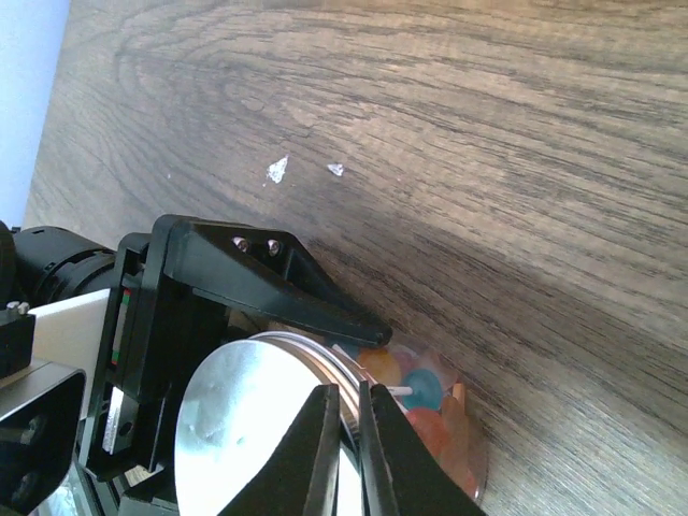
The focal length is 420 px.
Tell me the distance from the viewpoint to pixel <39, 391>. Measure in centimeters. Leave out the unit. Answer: 11.5
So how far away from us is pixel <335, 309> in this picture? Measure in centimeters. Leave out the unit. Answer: 14.5
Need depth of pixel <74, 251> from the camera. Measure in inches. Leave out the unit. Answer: 8.1
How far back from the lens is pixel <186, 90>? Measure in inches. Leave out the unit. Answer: 11.7
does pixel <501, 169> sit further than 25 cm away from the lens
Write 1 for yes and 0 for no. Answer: 0
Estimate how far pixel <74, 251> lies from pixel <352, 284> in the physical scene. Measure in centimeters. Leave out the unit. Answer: 13.8
